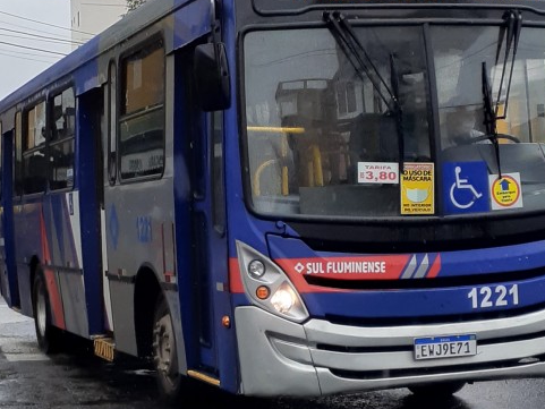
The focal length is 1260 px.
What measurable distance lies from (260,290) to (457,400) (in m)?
2.89

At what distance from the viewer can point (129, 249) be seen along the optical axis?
9.88m

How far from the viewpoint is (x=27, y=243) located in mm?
14683

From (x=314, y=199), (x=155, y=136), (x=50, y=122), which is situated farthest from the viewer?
(x=50, y=122)

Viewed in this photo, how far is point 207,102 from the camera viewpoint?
7.46 metres

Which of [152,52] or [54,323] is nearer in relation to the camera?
[152,52]

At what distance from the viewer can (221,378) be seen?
25.3 feet

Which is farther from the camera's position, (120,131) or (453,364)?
(120,131)

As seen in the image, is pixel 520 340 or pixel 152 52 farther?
pixel 152 52

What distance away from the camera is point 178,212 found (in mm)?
8559

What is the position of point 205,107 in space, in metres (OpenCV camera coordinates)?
(-0.40, -0.58, 7.50)

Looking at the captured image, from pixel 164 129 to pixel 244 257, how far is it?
1.79m

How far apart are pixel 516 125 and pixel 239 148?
1733mm

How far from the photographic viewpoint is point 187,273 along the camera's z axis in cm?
850

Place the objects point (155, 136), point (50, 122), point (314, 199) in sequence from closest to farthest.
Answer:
point (314, 199) → point (155, 136) → point (50, 122)

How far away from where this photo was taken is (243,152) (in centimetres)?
748

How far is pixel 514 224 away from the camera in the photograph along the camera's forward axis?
7.58 metres

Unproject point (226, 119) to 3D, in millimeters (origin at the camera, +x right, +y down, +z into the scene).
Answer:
(-279, -511, 7568)

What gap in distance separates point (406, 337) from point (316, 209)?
0.91 metres

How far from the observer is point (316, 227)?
734 cm

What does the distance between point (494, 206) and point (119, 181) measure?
3664 mm

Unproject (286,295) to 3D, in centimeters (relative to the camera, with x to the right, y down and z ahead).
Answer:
(8, 52, 729)

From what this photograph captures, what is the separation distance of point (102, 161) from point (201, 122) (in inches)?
128
